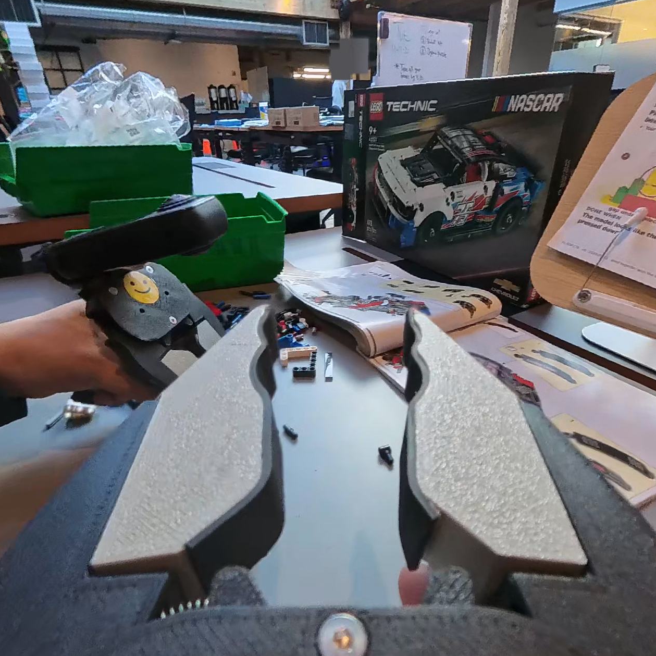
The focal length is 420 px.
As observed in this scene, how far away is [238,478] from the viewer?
0.07 metres

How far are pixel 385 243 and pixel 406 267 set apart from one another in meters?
0.10

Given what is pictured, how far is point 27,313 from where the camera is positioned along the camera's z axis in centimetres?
56.9

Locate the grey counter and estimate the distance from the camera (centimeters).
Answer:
(3, 475), 30.8 centimeters

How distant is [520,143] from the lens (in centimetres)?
50.6

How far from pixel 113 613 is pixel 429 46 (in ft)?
12.64

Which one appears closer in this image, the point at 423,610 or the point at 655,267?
the point at 423,610

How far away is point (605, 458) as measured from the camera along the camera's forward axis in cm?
30.0

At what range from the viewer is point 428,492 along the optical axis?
0.231 feet

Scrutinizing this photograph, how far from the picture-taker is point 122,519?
67mm

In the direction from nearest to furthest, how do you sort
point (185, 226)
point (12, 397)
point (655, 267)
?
point (185, 226) → point (12, 397) → point (655, 267)

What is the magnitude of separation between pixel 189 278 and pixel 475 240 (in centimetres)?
41.0

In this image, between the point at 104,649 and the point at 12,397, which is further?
the point at 12,397

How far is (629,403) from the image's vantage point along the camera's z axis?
1.166 feet

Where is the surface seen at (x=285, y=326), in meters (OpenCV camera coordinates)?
(-0.049, 0.000, 0.504)

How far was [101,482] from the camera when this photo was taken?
2.90 inches

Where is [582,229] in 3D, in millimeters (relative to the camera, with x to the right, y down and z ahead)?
(256, -98, 418)

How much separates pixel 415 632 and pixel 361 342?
39.8cm
